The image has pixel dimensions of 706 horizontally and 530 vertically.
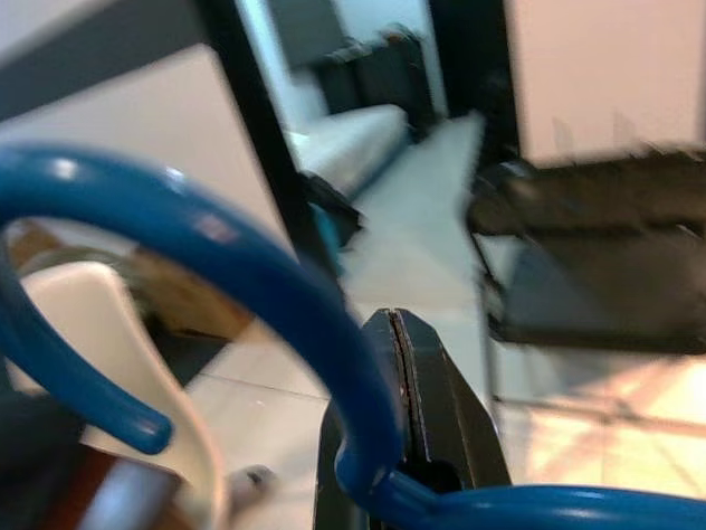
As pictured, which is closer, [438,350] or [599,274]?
[438,350]

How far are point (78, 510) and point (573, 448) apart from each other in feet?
3.213

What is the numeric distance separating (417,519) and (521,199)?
2.569ft

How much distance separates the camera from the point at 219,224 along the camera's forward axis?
47mm

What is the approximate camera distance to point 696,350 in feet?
2.463

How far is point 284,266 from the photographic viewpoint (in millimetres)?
49

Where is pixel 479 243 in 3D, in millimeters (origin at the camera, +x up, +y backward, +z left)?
(41, -843, -236)

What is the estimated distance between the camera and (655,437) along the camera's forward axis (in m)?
0.967

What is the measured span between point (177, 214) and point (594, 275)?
990 mm

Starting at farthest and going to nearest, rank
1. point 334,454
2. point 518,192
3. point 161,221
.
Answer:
point 518,192 > point 334,454 > point 161,221

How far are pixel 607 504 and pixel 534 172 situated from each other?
0.761 meters

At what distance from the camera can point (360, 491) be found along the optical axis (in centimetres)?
6.2

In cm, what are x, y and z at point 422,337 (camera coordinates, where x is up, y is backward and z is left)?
(-1.4, -8.7, -1.3)

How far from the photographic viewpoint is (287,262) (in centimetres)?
5.0

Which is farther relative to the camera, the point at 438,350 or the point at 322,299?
the point at 438,350

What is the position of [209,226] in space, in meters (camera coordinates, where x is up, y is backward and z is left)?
(0.004, -0.046, 0.015)

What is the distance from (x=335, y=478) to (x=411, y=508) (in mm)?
12

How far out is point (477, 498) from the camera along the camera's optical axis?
0.062 metres

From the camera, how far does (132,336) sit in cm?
70.1

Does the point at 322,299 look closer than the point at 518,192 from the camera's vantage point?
Yes

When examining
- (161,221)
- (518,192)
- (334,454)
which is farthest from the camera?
(518,192)

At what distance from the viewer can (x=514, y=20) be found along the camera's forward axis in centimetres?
93.4
